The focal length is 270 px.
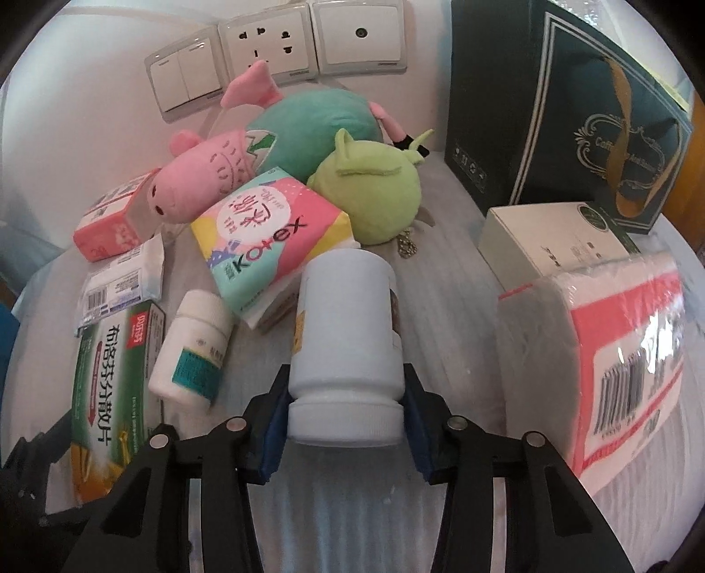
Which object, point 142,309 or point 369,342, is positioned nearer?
point 369,342

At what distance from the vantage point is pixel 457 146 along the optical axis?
202 mm

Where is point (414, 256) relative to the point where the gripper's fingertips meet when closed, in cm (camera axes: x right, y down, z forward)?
(4.3, -6.6, 3.8)

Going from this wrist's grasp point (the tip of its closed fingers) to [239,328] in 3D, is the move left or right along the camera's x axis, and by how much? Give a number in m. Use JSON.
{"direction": "left", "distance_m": 0.062}

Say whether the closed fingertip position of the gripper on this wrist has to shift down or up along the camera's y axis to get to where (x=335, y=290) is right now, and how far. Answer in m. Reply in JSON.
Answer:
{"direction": "up", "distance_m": 0.041}

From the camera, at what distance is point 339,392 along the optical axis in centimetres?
8.3

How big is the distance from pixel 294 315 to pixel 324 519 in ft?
0.350

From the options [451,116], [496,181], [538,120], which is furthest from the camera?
[451,116]

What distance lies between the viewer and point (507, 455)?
2.35 inches

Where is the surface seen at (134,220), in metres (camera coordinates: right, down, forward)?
(-0.198, -0.077, 0.189)

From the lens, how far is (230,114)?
0.207 metres

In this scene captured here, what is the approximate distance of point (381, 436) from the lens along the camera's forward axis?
79 mm

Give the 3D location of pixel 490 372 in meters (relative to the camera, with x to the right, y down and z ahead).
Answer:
(0.073, 0.035, 0.120)

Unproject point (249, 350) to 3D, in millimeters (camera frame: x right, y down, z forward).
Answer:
(-52, 26, 140)

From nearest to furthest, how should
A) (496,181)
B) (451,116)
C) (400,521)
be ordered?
(400,521), (496,181), (451,116)

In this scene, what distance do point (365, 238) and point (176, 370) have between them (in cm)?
12.7

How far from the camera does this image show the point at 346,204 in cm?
14.1

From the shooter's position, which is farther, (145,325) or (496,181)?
(496,181)

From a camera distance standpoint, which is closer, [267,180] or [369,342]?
[369,342]

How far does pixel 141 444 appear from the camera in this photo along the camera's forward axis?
9.2 centimetres

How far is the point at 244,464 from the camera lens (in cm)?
6.1

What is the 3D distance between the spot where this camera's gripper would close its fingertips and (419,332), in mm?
44

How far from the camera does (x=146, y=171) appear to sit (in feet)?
0.755

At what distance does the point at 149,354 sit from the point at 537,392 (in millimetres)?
188

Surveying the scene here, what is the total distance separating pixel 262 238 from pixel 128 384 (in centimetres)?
11.5

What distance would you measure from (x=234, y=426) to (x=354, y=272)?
71 millimetres

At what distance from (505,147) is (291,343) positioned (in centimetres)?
18.7
